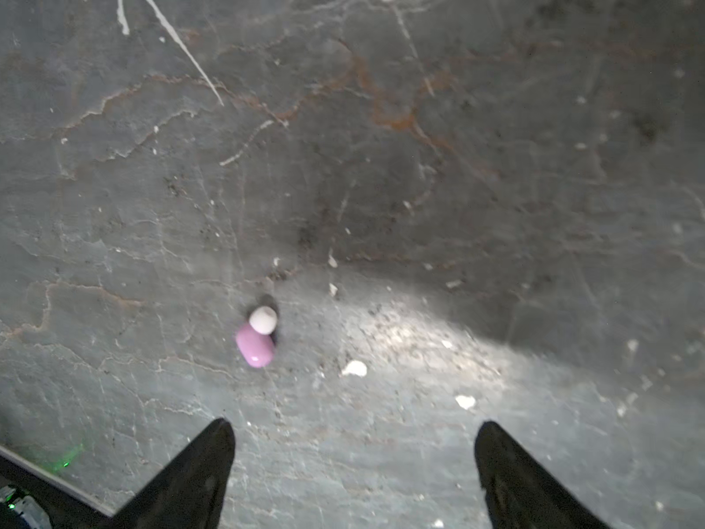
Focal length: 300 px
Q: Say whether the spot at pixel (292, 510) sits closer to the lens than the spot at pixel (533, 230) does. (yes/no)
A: no
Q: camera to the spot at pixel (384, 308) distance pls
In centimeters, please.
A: 13.2 cm
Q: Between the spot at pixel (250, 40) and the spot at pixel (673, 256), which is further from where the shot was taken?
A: the spot at pixel (250, 40)
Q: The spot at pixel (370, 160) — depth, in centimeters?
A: 11.8 cm
